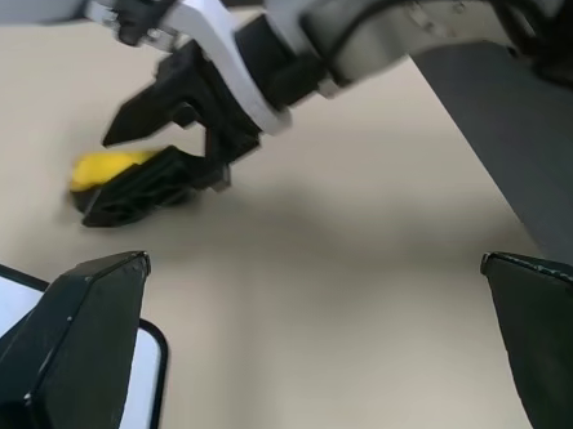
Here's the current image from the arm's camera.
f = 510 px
### is the point at (7,278) more distant from the lens than the point at (111,186)
no

### From the camera's point of view, which is nearer: the point at (176,39) or the point at (39,305)? Reply in plain English.
Between the point at (176,39) and the point at (39,305), the lens is nearest to the point at (39,305).

### is the point at (74,312) further away than 20 centimetres from cam
no

